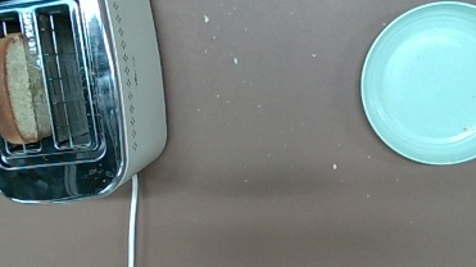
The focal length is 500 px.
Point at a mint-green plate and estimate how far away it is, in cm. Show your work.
Pixel: (445, 81)
Edge pixels: (445, 1), (445, 164)
Apparent size = 164 - 1 = 163 px
True size ≈ 19.9 cm
Depth = focal length · true size / apparent size = 500 · 19.9 / 163 = 61.0 cm
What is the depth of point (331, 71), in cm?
63.3
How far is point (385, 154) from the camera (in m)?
0.640
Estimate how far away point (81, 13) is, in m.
0.469
